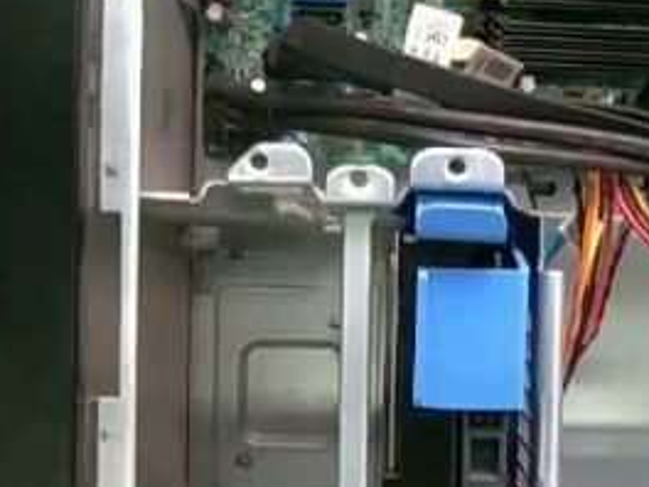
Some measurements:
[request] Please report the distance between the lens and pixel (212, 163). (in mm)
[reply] Looks like 332 mm.
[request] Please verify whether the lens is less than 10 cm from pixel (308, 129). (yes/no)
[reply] no
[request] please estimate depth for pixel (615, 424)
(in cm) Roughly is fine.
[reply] It's about 33 cm away.
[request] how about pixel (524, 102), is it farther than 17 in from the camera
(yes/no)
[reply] no
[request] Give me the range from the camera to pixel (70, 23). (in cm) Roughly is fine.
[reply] It's roughly 17 cm from the lens.
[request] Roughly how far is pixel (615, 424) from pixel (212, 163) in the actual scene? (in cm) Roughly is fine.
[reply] Best guess: 16 cm.
